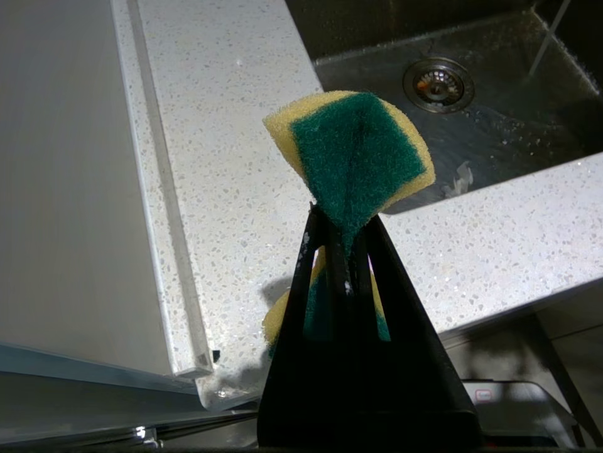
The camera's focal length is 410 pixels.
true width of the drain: 111 millimeters
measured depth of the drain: 655 millimeters
